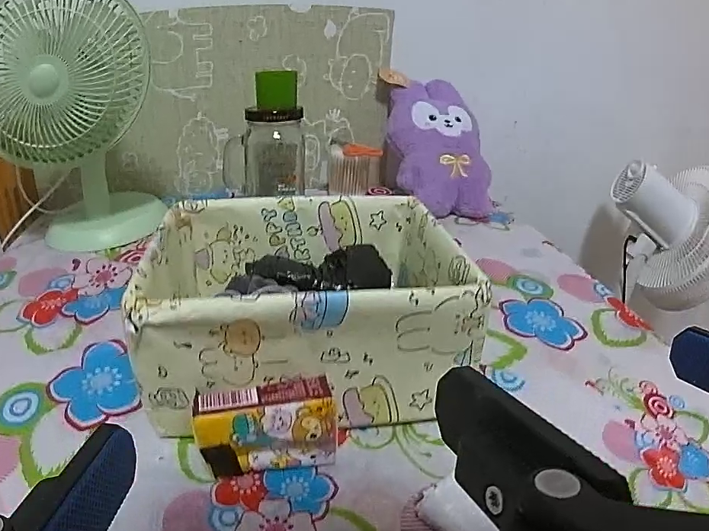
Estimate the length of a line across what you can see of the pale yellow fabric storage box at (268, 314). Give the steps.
Physical size ≈ 18.9 cm
Endpoints: (124, 325), (492, 297)
Size in pixels = sqrt((492 - 124)^2 + (325 - 297)^2) = 369 px
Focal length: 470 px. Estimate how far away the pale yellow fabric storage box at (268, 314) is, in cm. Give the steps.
Distance from the camera = focal length * physical size / size in pixels = 470 * 18.9 / 369 = 24.1 cm
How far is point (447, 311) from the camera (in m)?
0.239
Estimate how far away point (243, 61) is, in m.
0.602
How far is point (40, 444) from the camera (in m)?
0.252
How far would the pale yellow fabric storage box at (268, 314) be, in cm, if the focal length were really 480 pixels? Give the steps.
Distance from the camera = focal length * physical size / size in pixels = 480 * 18.9 / 369 = 24.6 cm
